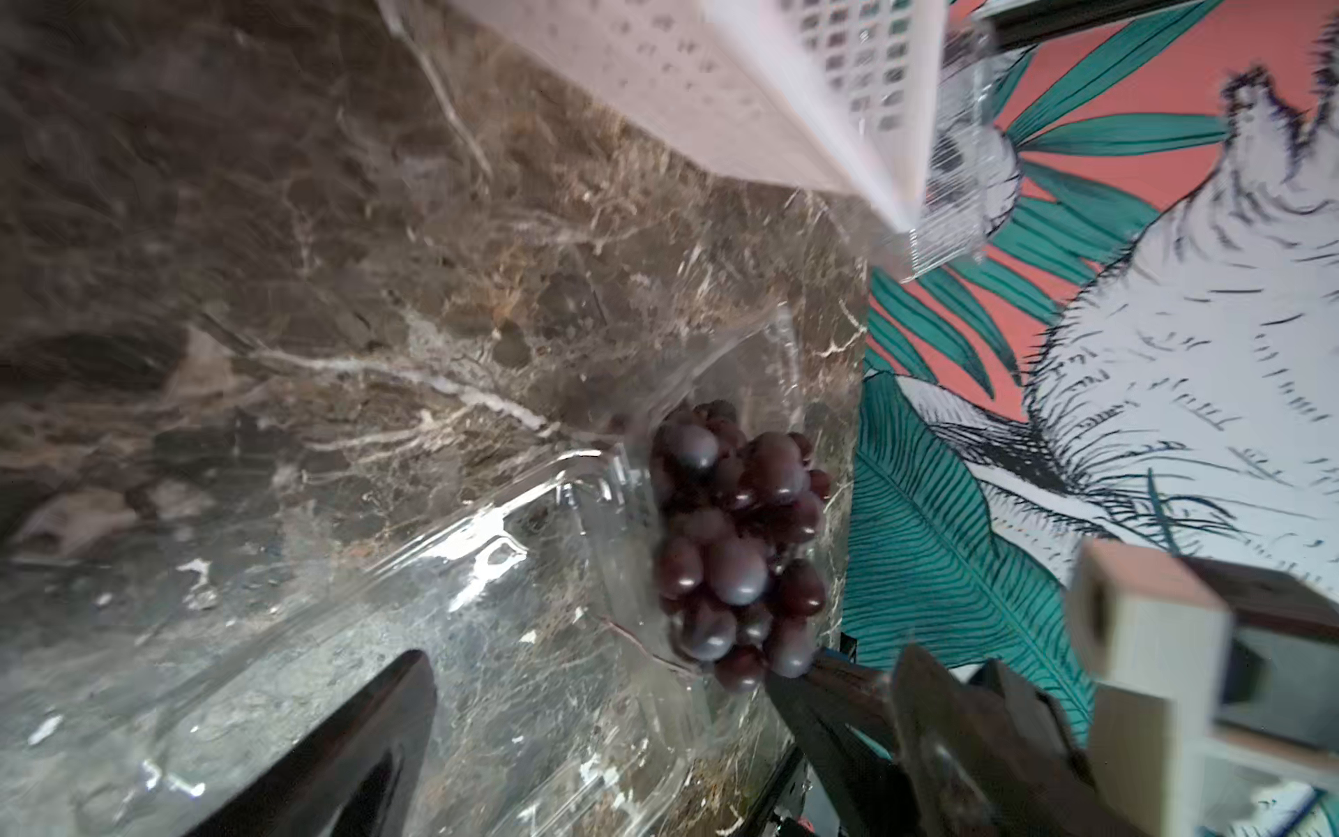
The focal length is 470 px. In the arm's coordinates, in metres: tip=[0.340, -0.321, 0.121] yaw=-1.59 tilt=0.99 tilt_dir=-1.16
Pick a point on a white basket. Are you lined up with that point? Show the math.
White basket: pixel (788, 91)
Going straight down, the gripper lands at: (411, 552)
Offset right in the image ≈ 0.034 m
Offset up in the image ≈ 0.114 m
Image right, in the arm's axes = (cos(yaw), sin(yaw)) = (cos(-1.59), sin(-1.59)) = (-0.019, -1.000)
Image up, in the arm's axes = (-sin(yaw), cos(yaw)) = (1.000, -0.019)
Move = offset right × image right + offset up × image up = 0.034 × (-0.019, -1.000) + 0.114 × (1.000, -0.019) = (0.113, -0.036) m
Goal = tip + move = (0.340, -0.321) + (0.113, -0.036) = (0.453, -0.357) m
Distance to move = √(0.113² + (-0.036)²) = 0.119 m
Lined up (within 0.02 m)? 0.119 ≥ 0.02, so no
